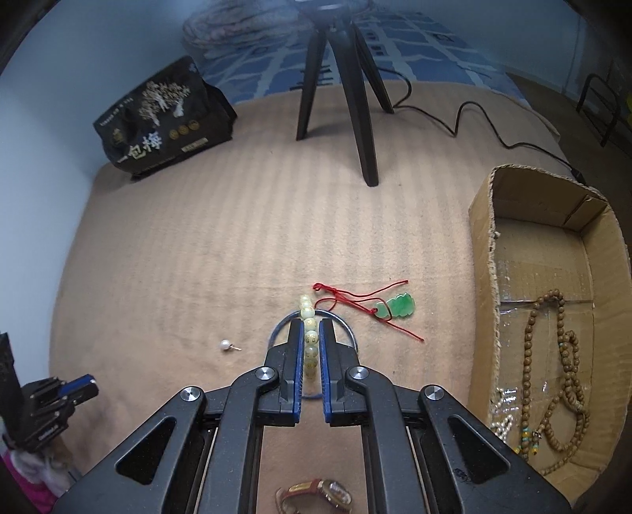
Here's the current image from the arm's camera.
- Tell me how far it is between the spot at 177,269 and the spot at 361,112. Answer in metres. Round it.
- 0.25 metres or so.
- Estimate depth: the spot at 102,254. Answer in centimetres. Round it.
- The depth is 31 centimetres.
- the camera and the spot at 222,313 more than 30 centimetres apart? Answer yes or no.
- no
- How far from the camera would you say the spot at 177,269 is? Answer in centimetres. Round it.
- About 24 centimetres.
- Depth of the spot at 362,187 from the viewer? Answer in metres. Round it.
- 0.23 metres, roughly.
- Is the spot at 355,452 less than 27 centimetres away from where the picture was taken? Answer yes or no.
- yes
